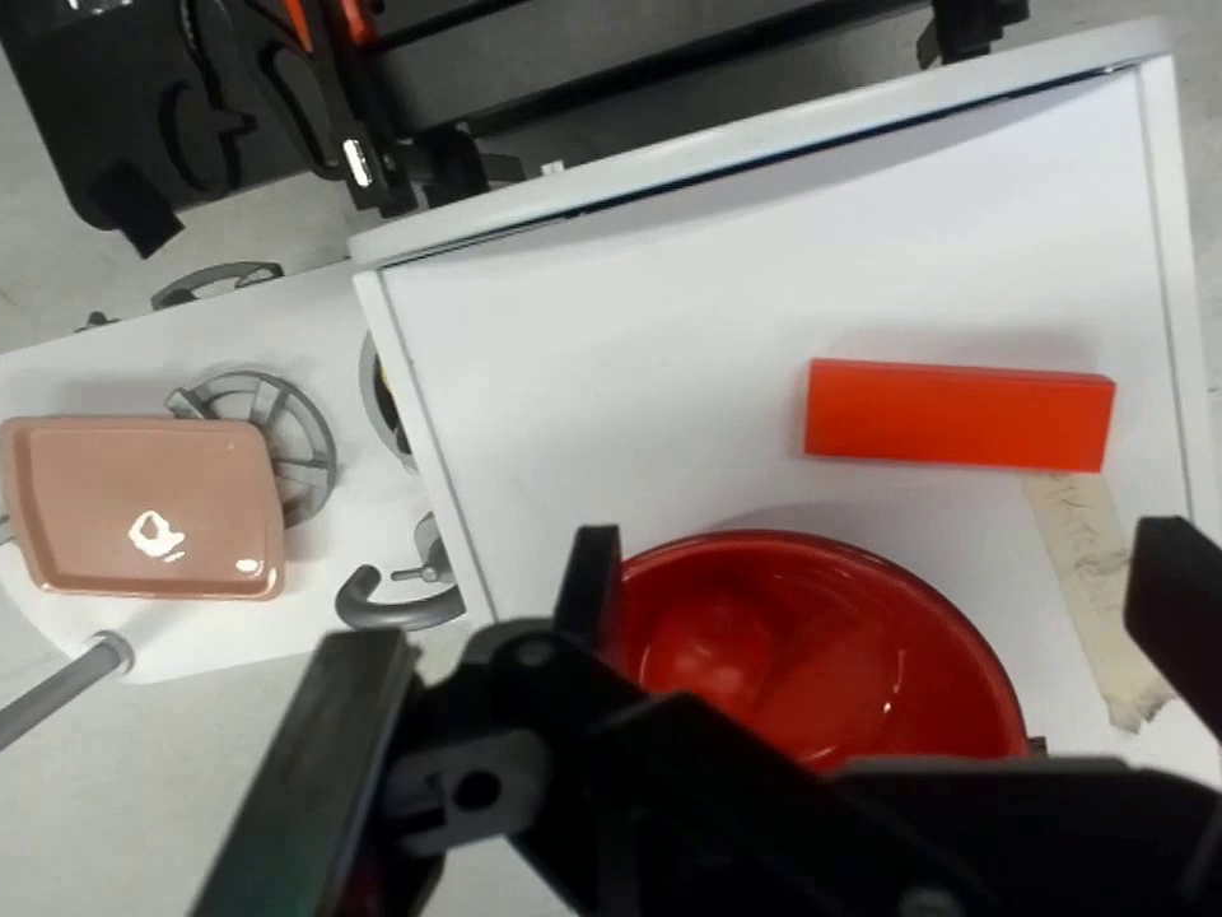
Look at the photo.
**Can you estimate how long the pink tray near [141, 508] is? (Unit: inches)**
8.8 inches.

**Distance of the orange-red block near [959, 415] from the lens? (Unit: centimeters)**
29.0 centimeters.

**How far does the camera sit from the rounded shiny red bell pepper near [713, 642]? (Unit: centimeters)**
29.8 centimeters.

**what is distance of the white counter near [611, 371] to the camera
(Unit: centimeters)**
31.0 centimeters.

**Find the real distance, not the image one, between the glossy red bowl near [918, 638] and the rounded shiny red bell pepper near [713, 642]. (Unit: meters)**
0.064 meters.

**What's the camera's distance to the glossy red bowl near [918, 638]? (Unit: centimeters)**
29.1 centimeters.

